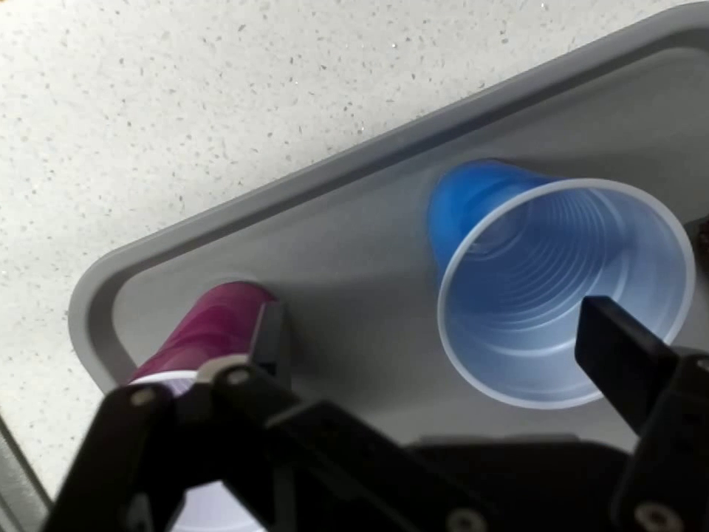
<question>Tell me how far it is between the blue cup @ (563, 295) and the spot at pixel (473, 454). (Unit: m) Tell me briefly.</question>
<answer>Just about 0.194 meters.</answer>
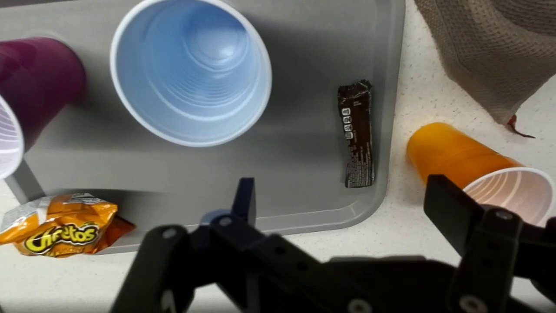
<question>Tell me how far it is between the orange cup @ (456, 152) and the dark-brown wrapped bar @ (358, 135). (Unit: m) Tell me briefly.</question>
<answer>Just about 0.091 meters.</answer>
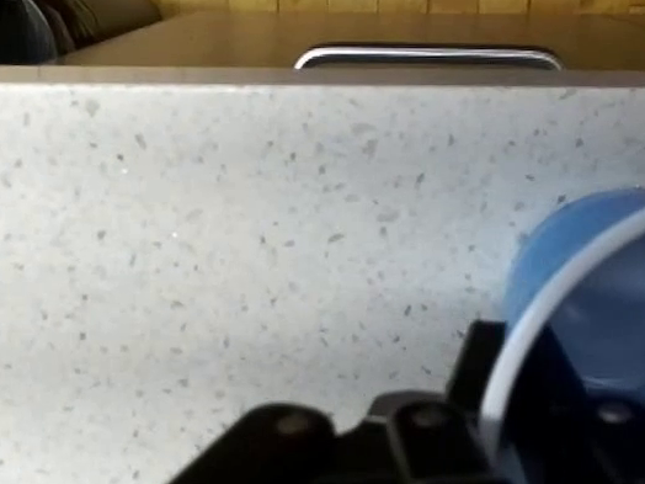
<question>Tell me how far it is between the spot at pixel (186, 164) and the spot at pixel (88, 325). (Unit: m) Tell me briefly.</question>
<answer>Just about 0.056 meters.</answer>
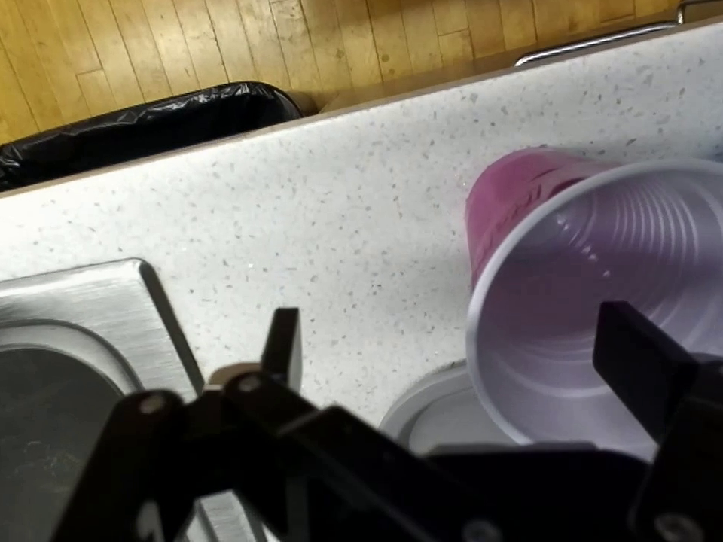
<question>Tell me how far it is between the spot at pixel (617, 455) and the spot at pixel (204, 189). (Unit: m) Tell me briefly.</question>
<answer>Just about 0.213 meters.</answer>
